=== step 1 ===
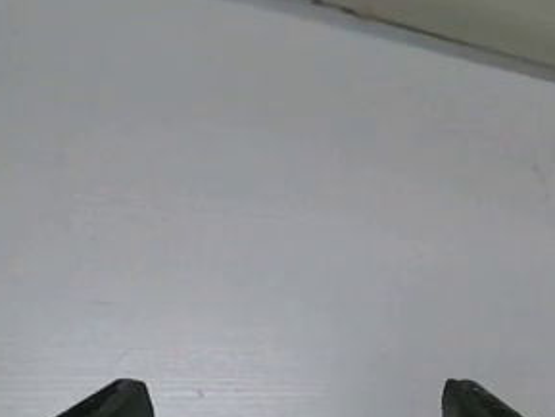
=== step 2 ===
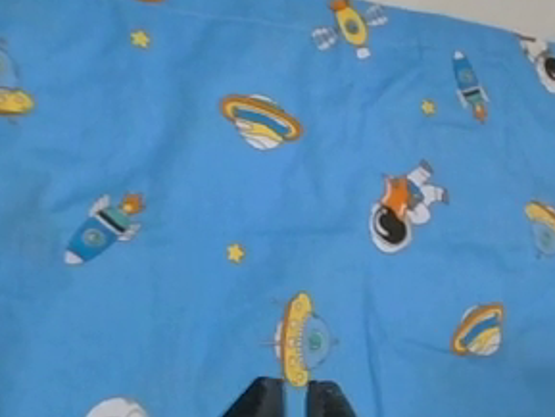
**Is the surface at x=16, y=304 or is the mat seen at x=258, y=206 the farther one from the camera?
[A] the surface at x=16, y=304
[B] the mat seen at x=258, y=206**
B

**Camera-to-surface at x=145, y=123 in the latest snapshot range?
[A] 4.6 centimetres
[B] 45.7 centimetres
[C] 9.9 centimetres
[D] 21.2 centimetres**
B

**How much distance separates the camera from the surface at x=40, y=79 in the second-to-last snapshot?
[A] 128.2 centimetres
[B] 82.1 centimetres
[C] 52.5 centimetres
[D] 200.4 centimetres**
C

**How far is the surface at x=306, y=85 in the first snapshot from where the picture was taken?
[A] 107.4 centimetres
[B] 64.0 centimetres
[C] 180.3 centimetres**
B

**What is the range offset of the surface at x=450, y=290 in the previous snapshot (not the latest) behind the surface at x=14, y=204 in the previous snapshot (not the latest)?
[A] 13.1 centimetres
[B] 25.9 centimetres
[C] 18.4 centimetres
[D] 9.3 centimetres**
A

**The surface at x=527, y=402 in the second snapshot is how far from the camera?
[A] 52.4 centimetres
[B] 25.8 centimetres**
A

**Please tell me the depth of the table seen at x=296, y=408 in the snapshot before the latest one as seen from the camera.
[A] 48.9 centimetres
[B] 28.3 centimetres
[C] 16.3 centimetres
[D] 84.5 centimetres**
A

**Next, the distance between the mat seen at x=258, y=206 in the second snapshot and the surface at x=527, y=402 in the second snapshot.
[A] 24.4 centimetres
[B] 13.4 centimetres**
A

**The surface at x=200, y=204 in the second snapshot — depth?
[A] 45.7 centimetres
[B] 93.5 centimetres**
A

